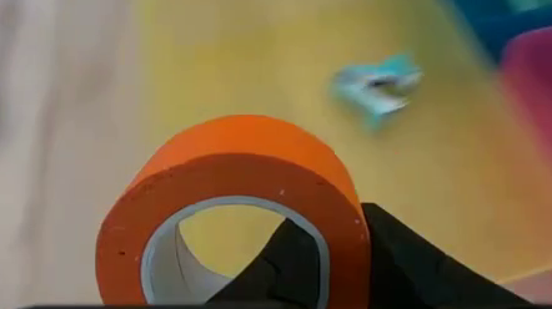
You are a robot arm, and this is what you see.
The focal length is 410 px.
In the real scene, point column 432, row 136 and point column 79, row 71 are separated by 29.0 cm, point to point.
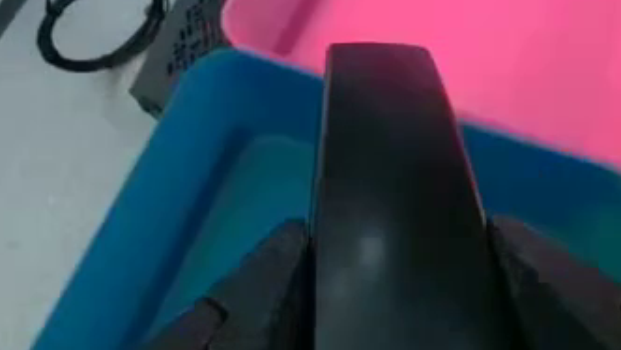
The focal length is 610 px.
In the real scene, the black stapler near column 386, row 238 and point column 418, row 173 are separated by 1.7 cm, point to point.
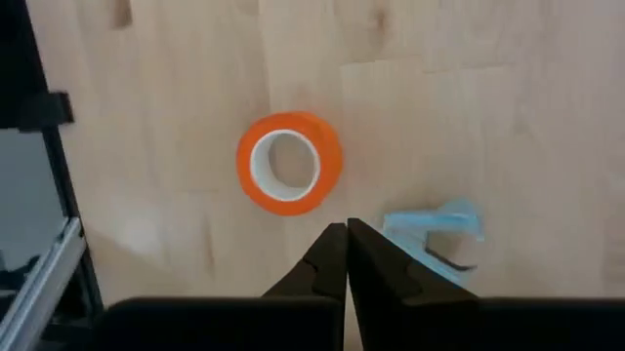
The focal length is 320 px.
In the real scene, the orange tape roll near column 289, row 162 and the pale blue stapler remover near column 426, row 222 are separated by 9.5 cm, point to point.
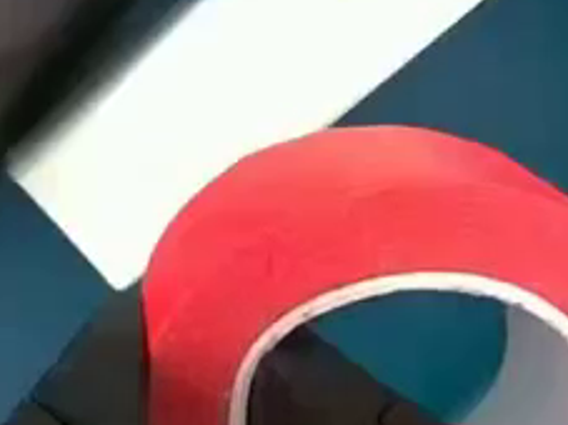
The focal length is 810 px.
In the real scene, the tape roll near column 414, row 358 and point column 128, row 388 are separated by 10.5 cm, point to point.
